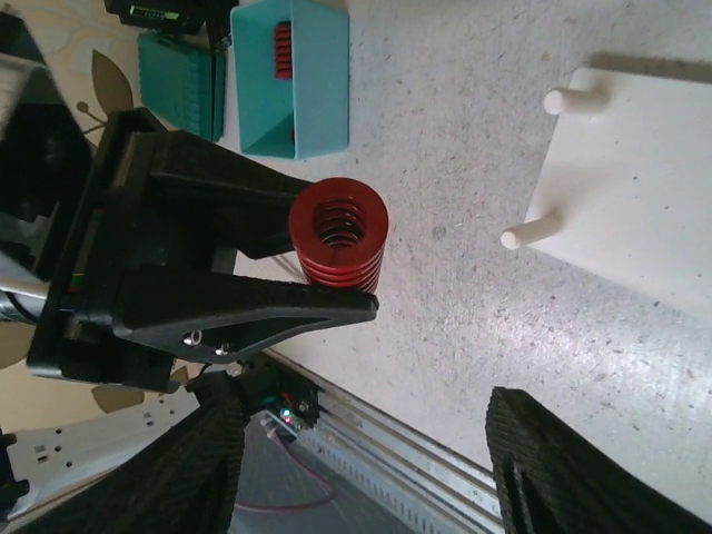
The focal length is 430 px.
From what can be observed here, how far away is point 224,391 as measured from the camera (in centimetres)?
56.7

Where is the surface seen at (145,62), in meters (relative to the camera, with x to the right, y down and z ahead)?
(-0.338, -0.329, 0.695)

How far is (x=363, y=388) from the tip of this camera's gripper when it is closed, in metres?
0.443

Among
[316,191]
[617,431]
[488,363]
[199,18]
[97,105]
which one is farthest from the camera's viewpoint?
[97,105]

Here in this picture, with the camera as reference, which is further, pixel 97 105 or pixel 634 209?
pixel 97 105

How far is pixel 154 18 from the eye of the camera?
0.567m

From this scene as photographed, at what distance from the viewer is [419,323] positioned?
0.431 m

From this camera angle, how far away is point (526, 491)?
76 millimetres

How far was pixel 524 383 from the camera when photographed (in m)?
0.358

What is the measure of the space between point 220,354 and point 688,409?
29.3cm

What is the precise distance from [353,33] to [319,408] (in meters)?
0.463

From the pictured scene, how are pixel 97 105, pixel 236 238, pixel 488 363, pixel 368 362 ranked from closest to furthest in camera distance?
pixel 236 238
pixel 488 363
pixel 368 362
pixel 97 105

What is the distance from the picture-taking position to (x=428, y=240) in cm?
40.0

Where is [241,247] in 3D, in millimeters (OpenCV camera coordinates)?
(-52, -8, 203)

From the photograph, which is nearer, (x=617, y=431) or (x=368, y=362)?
(x=617, y=431)

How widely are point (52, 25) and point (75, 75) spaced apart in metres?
0.071

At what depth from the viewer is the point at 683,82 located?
23.7 cm

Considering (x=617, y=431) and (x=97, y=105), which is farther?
(x=97, y=105)

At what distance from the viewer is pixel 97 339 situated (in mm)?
145

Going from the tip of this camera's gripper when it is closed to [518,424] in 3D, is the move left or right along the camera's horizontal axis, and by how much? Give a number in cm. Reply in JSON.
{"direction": "right", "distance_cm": 2.8}

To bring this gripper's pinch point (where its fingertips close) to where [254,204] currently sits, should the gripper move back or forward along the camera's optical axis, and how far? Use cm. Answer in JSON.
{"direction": "forward", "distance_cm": 6.2}

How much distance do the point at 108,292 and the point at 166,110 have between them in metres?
0.635

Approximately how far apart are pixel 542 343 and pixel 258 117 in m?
0.355

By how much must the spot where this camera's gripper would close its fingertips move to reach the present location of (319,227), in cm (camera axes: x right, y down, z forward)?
(-1.1, -4.4, 3.7)

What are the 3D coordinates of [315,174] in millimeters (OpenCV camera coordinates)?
(-43, -105, 500)

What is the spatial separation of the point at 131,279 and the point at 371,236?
0.078 metres

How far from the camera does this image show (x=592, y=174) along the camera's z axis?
27.7cm
